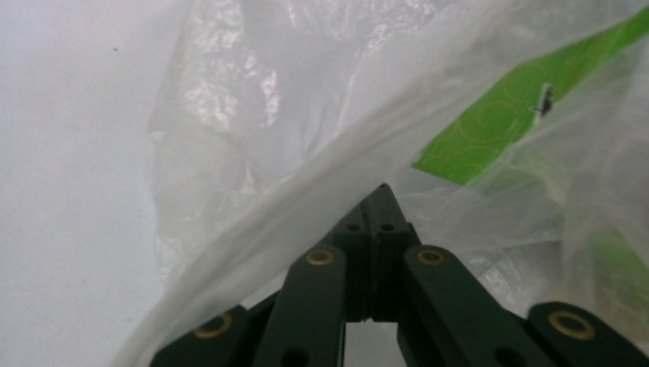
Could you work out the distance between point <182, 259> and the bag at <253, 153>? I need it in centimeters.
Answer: About 3.5 cm, straight-line.
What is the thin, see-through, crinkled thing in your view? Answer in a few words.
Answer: A clear plastic bag
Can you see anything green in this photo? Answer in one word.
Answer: Yes
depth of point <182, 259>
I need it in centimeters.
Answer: I'd estimate 9.2 cm.
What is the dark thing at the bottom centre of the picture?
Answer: It is my own gripper, with dark jointed fingers.
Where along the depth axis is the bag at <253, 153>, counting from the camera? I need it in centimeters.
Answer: Roughly 9.8 cm from the viewpoint.
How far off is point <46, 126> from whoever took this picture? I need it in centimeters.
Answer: Close to 11.5 cm.
